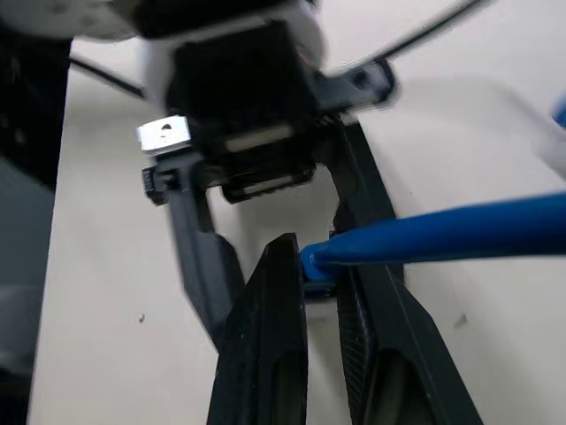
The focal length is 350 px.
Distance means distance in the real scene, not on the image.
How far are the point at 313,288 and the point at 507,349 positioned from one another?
0.280 feet

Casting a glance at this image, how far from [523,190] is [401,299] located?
0.126 metres

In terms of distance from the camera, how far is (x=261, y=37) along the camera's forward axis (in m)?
0.104

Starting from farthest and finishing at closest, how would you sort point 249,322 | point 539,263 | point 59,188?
point 59,188
point 539,263
point 249,322

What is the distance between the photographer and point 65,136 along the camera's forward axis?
0.218 m

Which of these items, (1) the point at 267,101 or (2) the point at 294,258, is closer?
(2) the point at 294,258

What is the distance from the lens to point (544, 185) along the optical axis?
155 millimetres

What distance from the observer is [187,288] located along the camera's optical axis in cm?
9.9

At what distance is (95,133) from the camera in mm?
215

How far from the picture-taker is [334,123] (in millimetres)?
120

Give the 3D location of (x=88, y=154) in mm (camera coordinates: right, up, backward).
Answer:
(-114, 34, -208)

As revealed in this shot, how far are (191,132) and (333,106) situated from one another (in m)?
0.045

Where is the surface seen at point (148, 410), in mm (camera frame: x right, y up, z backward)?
(-49, -74, -129)

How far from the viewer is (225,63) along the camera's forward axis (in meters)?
0.104

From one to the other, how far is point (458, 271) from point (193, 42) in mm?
126

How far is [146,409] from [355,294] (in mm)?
105

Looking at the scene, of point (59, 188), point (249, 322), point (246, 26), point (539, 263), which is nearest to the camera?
point (249, 322)

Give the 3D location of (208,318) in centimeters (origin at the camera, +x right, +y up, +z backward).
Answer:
(-1.9, -2.9, -9.4)

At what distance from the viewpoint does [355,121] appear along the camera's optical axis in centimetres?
12.0

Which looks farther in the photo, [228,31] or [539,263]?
[539,263]

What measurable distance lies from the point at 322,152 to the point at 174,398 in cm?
10.7

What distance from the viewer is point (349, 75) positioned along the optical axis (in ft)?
0.380

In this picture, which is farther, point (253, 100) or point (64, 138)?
point (64, 138)
